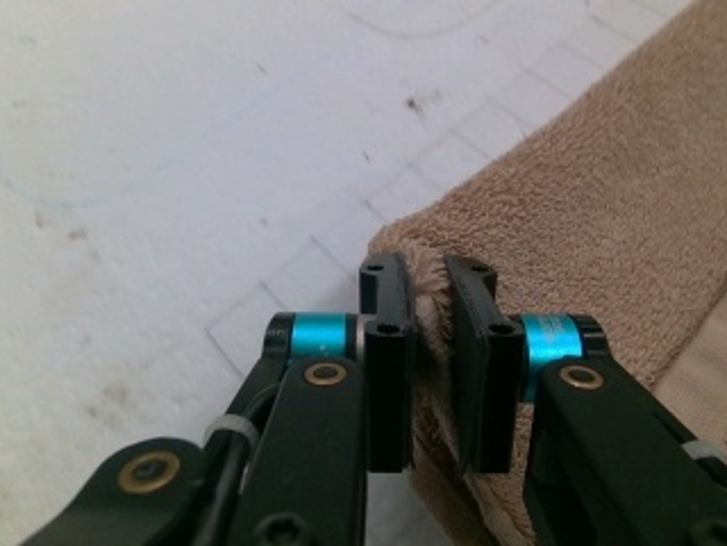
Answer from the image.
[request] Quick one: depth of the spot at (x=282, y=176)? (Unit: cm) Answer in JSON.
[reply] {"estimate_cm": 15.6}
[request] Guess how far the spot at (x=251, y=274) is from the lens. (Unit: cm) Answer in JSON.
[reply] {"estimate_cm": 14.1}
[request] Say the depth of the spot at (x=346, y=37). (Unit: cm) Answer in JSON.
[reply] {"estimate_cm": 18.4}
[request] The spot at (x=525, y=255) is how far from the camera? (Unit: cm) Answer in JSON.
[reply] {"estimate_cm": 12.6}
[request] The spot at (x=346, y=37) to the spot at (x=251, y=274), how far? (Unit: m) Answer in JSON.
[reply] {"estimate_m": 0.101}
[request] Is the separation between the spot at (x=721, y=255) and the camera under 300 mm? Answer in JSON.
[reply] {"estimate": true}
